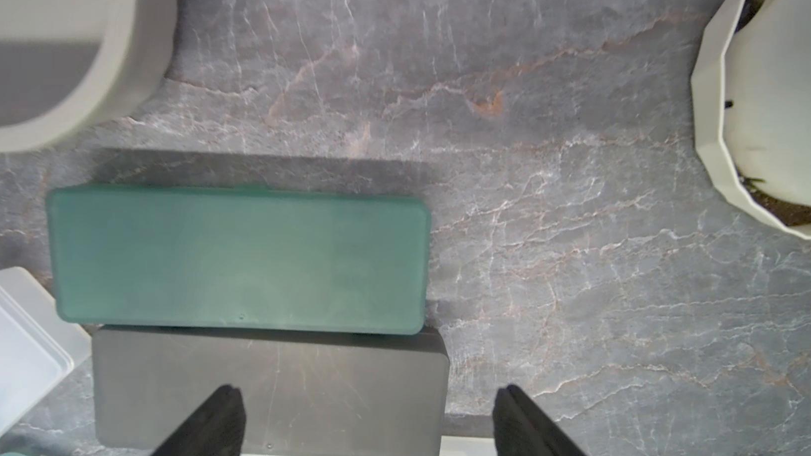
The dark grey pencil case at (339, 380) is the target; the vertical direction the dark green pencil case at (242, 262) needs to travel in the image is down.
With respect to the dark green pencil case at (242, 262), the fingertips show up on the right side of the frame.
